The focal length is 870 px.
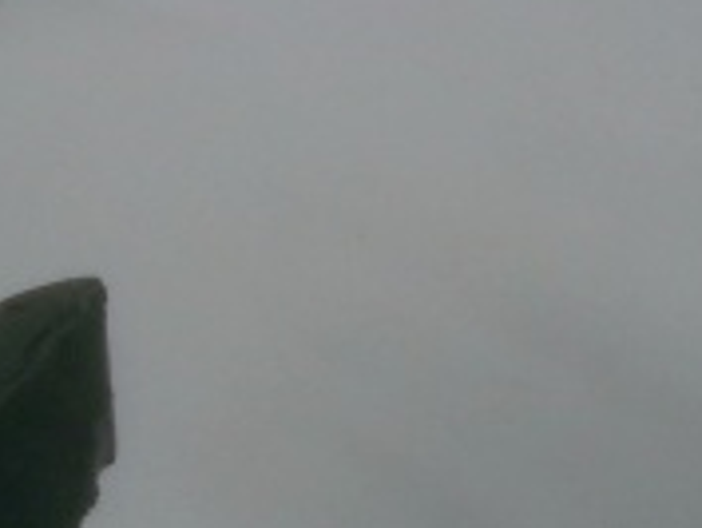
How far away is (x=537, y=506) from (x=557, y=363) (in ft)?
0.139

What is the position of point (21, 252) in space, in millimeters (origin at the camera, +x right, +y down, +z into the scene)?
(-103, -4, 271)

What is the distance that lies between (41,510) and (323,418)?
15.2cm

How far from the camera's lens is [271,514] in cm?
21.1

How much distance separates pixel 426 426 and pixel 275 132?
4.94 inches

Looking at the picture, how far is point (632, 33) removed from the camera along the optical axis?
1.076 ft

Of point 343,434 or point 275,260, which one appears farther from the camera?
point 275,260

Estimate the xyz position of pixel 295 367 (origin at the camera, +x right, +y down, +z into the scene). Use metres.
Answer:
(-0.015, 0.028, 0.238)

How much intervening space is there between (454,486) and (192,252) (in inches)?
4.27

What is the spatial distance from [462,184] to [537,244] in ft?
0.108

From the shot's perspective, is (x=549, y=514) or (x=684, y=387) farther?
(x=684, y=387)

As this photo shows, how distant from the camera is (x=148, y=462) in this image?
22.1 centimetres

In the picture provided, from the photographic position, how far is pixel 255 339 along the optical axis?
0.245 m

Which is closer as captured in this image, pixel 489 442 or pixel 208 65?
pixel 489 442

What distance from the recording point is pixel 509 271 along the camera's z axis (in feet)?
0.836

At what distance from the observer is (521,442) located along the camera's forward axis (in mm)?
219

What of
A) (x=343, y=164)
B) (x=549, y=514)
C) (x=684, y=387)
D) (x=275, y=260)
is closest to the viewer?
(x=549, y=514)

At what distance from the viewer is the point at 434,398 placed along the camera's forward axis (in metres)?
0.229

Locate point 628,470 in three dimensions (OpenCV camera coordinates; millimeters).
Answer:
(69, 51, 213)

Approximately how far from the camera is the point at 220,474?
0.218 metres

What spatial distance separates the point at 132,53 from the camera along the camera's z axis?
0.337 m

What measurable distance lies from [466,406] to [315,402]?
0.131 ft

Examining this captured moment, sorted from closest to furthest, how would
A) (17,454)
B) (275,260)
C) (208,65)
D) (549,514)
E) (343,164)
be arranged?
(17,454) < (549,514) < (275,260) < (343,164) < (208,65)
